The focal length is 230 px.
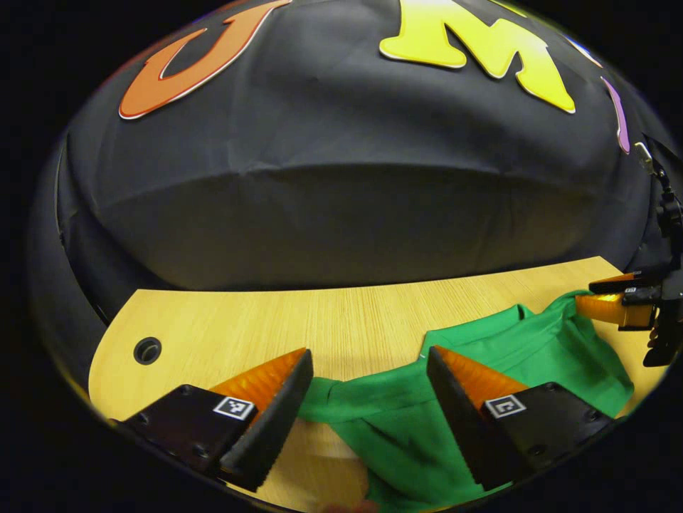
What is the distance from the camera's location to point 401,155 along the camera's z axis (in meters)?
0.206

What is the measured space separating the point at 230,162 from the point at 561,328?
43.1 centimetres

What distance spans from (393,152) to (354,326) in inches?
8.11

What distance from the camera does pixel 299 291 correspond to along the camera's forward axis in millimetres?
282

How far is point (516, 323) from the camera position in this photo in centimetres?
19.2

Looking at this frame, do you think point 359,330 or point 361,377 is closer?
point 361,377

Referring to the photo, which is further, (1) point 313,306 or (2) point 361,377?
(1) point 313,306

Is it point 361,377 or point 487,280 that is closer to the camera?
point 361,377

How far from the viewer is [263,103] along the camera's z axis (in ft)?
0.570

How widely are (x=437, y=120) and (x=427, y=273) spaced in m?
0.220

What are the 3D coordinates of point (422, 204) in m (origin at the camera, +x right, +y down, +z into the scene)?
(0.089, -0.067, 0.235)

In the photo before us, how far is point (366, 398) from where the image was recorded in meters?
0.150

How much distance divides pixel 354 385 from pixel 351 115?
0.281 metres

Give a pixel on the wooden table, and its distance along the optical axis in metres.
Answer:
[239,335], 0.214 metres

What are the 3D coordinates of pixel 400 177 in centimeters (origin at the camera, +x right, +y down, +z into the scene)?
(6.0, -9.4, 21.9)

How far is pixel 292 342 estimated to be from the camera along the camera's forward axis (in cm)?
20.8

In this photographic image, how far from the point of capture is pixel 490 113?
0.561ft

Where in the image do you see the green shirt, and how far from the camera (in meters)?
[531,349], 0.155 meters

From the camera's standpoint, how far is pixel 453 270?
28.9 cm
